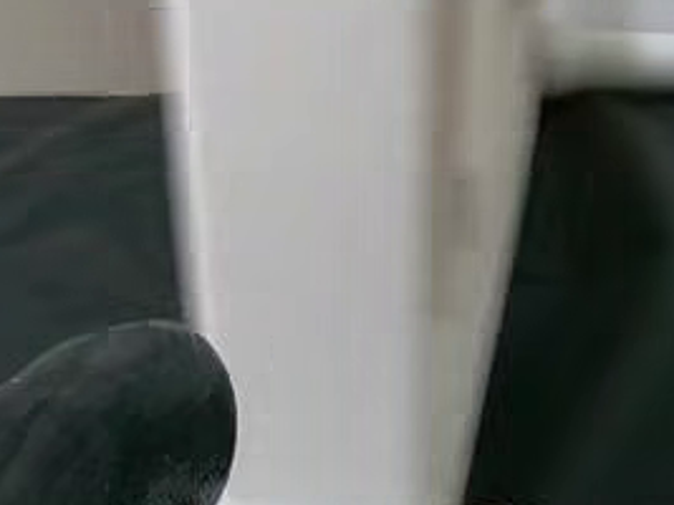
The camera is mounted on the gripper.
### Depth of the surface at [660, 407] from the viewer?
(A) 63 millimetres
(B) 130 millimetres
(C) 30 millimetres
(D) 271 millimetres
(D)

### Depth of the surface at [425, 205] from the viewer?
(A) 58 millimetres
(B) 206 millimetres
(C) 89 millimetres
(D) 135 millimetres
(D)

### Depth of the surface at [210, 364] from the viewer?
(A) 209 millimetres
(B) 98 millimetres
(B)

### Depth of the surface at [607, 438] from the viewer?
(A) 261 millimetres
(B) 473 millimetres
(A)

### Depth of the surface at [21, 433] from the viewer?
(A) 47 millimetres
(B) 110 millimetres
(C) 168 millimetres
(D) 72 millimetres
(D)

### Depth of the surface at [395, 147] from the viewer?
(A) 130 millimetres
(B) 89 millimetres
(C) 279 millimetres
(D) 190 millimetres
(A)

